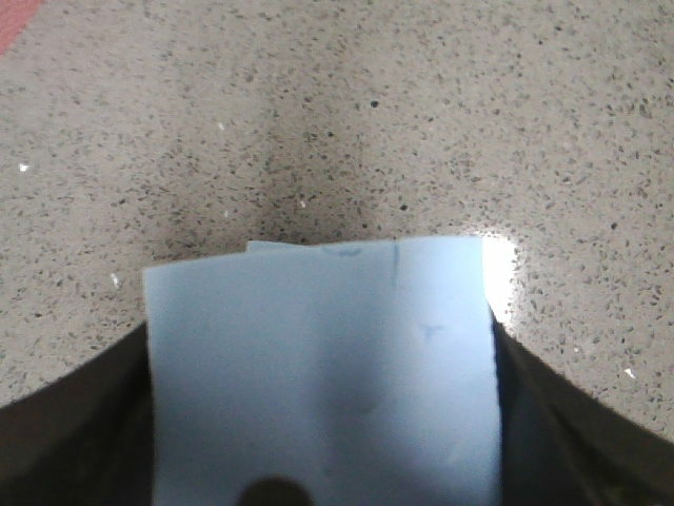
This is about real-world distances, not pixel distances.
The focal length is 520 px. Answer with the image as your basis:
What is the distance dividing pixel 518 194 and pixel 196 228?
0.452 ft

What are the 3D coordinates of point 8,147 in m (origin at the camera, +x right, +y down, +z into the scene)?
(-0.151, -0.038, 0.238)

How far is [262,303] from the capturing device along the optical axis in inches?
3.50

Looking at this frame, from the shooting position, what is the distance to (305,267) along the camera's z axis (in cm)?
9.1

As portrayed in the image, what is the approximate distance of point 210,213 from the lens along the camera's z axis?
0.740ft

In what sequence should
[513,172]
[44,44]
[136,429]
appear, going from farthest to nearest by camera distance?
[44,44] > [513,172] > [136,429]

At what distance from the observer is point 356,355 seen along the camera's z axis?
0.289 ft

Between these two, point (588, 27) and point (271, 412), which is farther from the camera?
point (588, 27)

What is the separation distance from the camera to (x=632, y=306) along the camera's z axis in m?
0.205

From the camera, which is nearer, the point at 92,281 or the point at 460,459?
the point at 460,459

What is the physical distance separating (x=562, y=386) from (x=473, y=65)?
6.72 inches

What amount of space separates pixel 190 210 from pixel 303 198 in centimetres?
5.0

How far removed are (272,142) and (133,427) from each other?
0.159 meters

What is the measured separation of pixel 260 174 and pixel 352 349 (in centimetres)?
14.9

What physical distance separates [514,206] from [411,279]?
0.449ft

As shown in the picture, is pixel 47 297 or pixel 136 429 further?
pixel 47 297

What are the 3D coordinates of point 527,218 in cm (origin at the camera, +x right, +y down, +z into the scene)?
(7.8, -0.4, 21.3)

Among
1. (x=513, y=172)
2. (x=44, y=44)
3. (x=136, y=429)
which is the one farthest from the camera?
(x=44, y=44)

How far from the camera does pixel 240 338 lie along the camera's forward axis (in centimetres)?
8.8

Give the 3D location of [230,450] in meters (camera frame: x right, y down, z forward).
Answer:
(-0.018, 0.037, 0.087)

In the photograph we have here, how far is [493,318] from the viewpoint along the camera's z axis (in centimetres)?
9.9

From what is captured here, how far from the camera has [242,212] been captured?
22.4 centimetres

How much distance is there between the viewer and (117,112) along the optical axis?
9.27 inches
